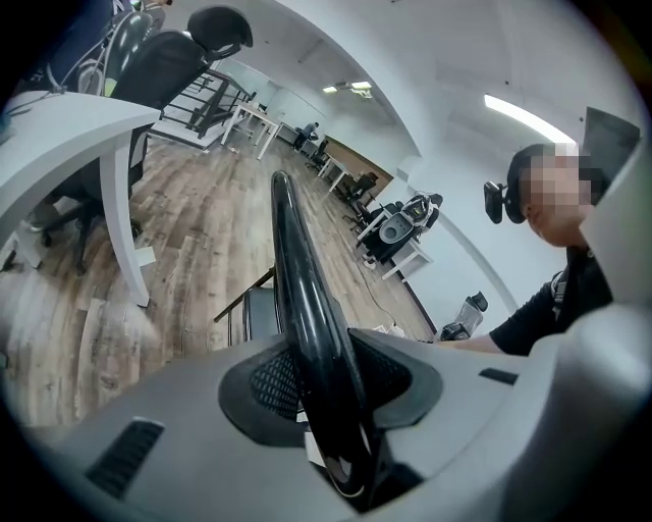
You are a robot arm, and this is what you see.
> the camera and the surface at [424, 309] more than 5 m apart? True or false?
false
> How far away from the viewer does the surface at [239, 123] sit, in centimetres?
320 cm
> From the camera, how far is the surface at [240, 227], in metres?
1.16 m
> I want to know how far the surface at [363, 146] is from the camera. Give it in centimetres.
419 cm
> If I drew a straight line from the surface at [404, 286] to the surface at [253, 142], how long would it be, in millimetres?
4792 mm
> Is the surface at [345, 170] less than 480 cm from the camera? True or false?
true
